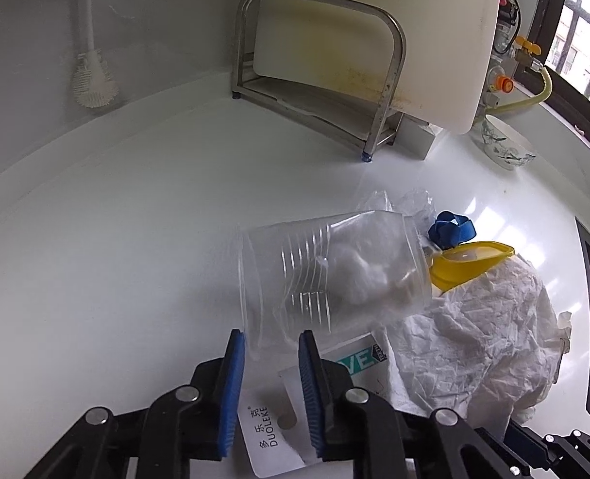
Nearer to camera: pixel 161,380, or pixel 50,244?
pixel 161,380
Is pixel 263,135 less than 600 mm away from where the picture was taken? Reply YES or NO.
YES
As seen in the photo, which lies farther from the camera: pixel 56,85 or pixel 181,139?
pixel 181,139
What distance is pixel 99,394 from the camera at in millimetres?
about 125 mm
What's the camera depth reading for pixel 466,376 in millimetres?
about 132 mm
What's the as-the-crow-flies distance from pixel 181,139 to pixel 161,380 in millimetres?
about 250 mm
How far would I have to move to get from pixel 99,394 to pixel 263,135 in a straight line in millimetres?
about 293 mm
